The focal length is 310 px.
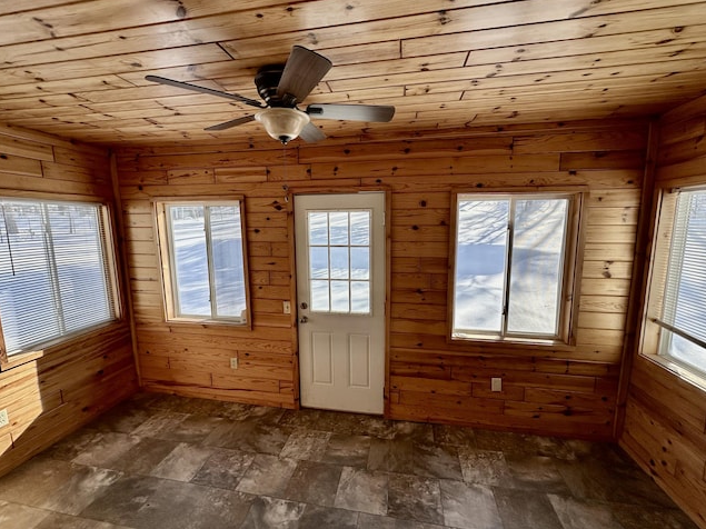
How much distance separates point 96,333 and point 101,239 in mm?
873

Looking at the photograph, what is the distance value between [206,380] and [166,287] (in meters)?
1.02

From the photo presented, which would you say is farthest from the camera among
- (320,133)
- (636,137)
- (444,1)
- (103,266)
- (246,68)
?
(103,266)

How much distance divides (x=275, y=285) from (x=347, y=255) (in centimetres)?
73

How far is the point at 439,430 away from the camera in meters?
2.63

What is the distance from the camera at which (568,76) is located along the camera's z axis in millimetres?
1564

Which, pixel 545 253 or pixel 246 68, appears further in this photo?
pixel 545 253

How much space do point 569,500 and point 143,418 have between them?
3.38 metres

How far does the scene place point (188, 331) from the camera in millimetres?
3084

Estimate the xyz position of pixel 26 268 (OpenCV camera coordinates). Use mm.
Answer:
(-2430, 29, 2303)

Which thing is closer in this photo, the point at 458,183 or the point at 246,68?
the point at 246,68

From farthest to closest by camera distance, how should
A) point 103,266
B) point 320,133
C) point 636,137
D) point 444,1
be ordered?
point 103,266, point 636,137, point 320,133, point 444,1

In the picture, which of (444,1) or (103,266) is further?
(103,266)

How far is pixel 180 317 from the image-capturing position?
316 centimetres

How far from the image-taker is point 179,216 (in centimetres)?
305

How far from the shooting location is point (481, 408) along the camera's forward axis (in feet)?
8.63

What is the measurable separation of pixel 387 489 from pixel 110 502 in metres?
1.76

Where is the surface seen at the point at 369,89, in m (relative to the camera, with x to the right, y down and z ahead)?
(0.09, -0.95, 1.69)

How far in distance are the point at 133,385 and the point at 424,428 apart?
2948 mm

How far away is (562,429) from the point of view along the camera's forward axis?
8.30 ft

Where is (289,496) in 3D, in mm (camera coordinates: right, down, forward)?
(-408, 1490, 1996)

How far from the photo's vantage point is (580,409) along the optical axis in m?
2.49

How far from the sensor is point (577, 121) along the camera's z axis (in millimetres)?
2262
